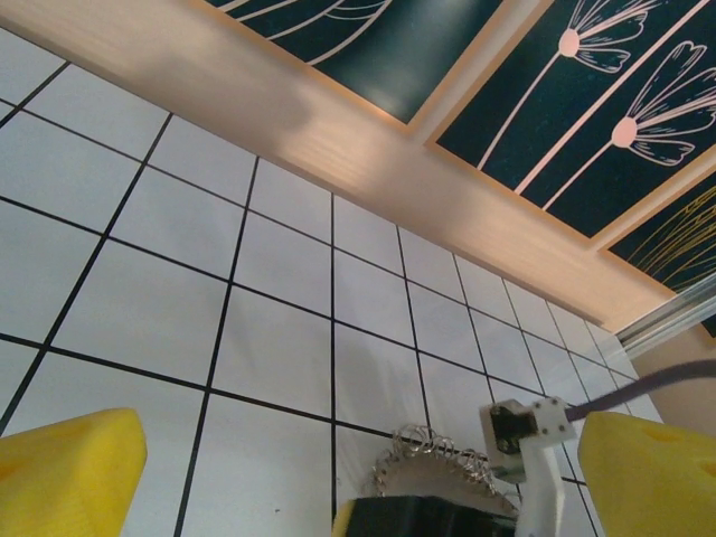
Prompt: what is distance of the surface at (597,220) to the camera
No need to be exact. Answer in a sentence.
Response: The distance between the lens and the surface at (597,220) is 64 cm.

Prompt: For this image, determine the depth of the surface at (322,488). No need to be exact. Answer in a sentence.
Response: The camera is separated from the surface at (322,488) by 30 cm.

Prompt: Give the depth of the surface at (694,290) relative to the camera. No need to be exact. Answer in a sentence.
Response: The distance between the lens and the surface at (694,290) is 75 cm.

Prompt: Checking: how far is the surface at (207,452) from the surface at (597,220)? No need to be exact. Answer in a sentence.
Response: The surface at (207,452) and the surface at (597,220) are 61 cm apart.

Prompt: Distance from the surface at (694,290) to the surface at (351,454)? No need to be exact. Answer in a sentence.
Response: In the real scene, the surface at (351,454) and the surface at (694,290) are separated by 73 cm, point to point.

